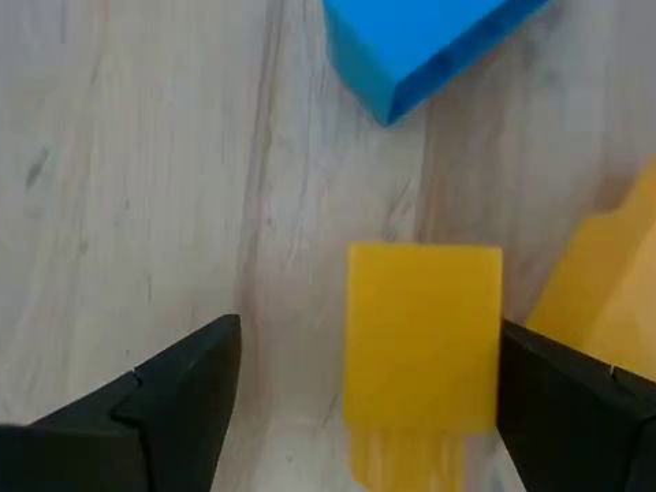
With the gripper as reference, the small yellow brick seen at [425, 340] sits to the right.
